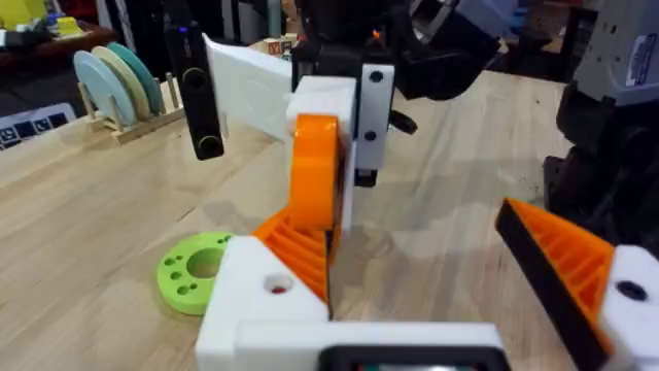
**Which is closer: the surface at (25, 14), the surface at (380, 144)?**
the surface at (380, 144)

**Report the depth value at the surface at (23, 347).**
296 millimetres

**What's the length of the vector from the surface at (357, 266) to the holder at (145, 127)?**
405 millimetres

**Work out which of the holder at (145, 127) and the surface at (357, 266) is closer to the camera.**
the surface at (357, 266)

